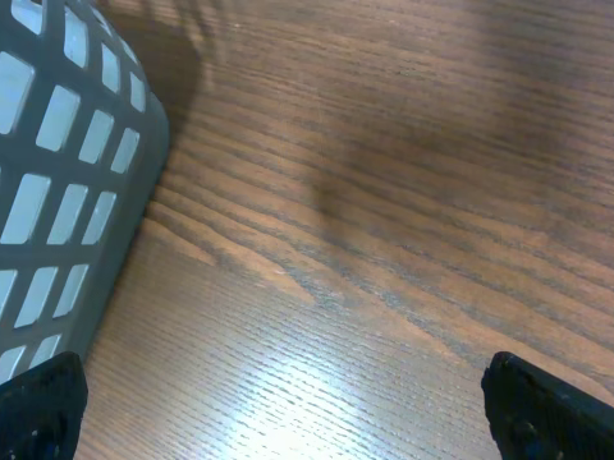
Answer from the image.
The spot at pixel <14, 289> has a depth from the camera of 143 mm.
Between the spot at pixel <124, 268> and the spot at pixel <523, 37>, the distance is 242 mm.
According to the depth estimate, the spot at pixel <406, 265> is 208 mm from the camera.
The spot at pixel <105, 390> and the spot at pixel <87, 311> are 55 mm apart.
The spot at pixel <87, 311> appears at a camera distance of 207 mm.
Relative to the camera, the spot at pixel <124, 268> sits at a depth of 233 mm.
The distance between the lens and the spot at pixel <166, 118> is 225 mm.
